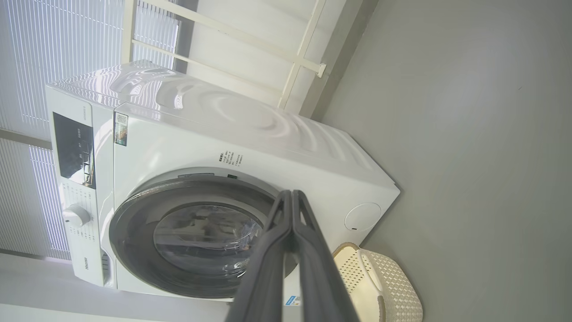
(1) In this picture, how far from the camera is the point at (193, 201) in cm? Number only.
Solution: 48.3
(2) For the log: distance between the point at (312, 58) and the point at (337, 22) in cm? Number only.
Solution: 22.5
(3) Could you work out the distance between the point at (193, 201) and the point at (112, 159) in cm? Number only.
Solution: 17.8
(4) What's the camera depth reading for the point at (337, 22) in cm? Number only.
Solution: 120.8
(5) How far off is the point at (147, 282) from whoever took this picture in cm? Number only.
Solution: 60.9
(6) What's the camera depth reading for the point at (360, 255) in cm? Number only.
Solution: 50.5
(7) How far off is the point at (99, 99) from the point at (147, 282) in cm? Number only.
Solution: 49.1
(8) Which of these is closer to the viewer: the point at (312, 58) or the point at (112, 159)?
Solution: point at (112, 159)
